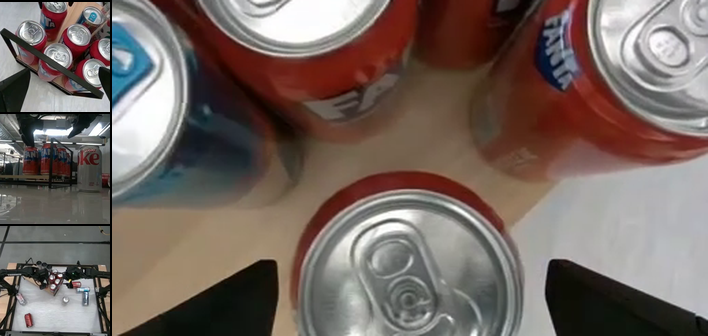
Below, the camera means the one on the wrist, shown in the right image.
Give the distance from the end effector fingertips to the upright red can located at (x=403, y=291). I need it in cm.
1.4 cm
